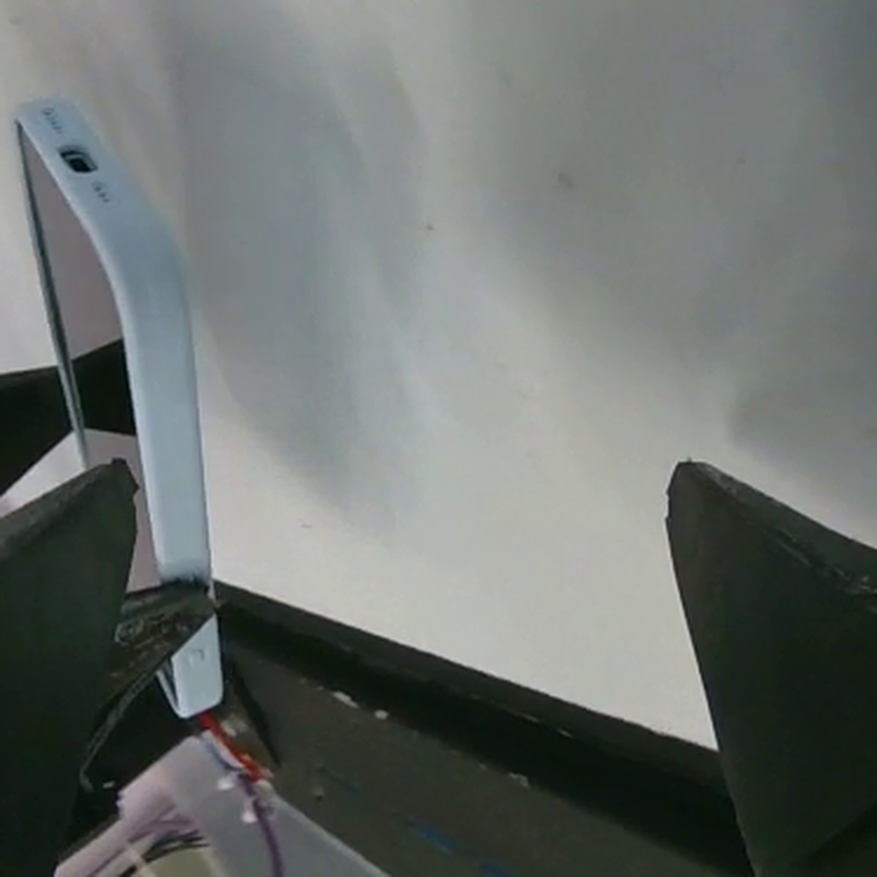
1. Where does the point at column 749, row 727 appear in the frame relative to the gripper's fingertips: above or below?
below
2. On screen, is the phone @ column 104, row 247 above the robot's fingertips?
yes
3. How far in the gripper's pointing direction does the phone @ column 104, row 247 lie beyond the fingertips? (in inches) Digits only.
1.4
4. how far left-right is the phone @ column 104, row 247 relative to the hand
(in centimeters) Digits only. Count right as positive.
-5.1
